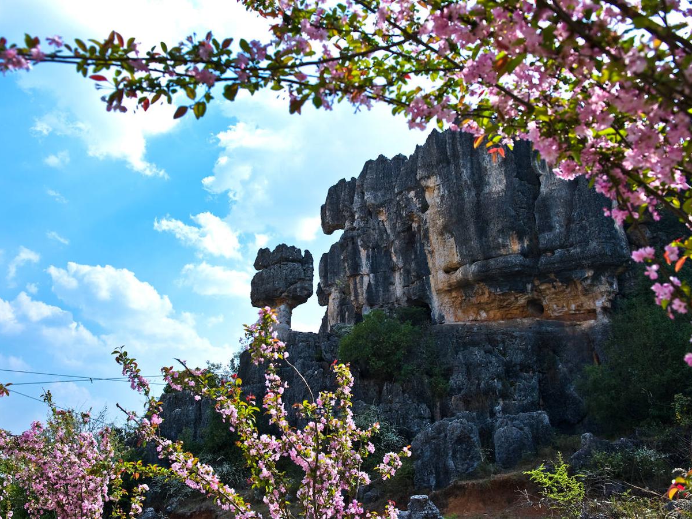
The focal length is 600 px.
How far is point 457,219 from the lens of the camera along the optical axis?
3269 centimetres

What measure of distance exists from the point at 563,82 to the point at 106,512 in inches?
927

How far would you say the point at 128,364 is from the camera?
23.4 feet

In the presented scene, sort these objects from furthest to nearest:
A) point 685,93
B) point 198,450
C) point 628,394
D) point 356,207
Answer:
point 356,207, point 198,450, point 628,394, point 685,93

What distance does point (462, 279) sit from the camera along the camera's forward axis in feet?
104

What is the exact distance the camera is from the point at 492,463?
1896 cm

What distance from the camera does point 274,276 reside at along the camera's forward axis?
3968 cm

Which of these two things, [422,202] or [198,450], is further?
[422,202]

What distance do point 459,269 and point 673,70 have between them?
2998 cm

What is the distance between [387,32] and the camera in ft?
12.2

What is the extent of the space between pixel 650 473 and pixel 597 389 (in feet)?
21.7

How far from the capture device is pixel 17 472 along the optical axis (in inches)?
361

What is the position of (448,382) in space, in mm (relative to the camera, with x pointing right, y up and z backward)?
(4564, -5468, -26668)

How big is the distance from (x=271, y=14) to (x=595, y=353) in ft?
89.1

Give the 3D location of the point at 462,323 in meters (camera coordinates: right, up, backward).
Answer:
(6.07, -3.35, -31.30)

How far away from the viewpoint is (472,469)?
61.5 feet

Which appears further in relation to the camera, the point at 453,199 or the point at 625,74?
the point at 453,199

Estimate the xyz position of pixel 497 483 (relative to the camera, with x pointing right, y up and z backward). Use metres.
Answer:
(4.44, -6.58, -17.68)

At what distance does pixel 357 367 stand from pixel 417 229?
10.4m

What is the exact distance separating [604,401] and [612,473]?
21.5ft

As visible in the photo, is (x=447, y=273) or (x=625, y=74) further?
(x=447, y=273)

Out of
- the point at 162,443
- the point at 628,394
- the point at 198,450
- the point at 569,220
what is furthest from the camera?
the point at 569,220

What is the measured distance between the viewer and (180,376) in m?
6.85
